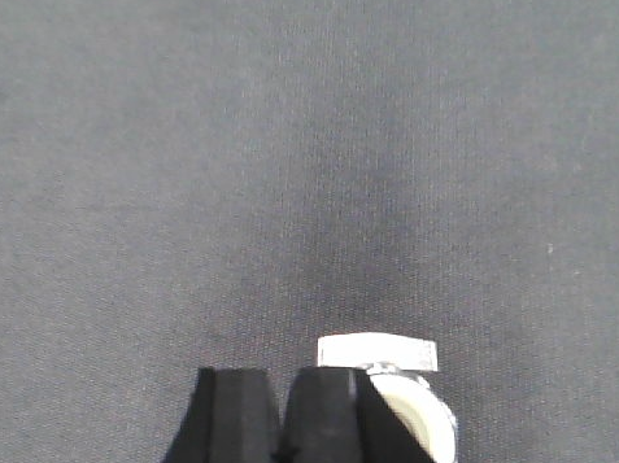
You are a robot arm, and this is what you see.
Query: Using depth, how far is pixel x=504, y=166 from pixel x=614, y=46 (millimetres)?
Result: 103
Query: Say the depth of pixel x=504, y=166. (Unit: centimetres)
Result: 34
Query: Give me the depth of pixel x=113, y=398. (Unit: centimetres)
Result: 29
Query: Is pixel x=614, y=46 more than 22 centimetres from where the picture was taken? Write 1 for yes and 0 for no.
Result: 1
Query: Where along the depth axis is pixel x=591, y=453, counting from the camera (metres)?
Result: 0.30
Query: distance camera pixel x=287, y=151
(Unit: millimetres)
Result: 353
